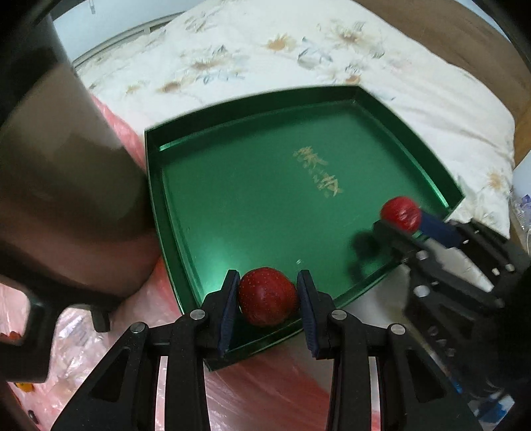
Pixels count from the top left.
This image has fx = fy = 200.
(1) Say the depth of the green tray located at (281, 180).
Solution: 18.1 cm or so.
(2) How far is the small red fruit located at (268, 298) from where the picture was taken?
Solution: Looks like 10.3 cm.
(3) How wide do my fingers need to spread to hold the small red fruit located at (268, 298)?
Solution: Something like 3.2 cm.
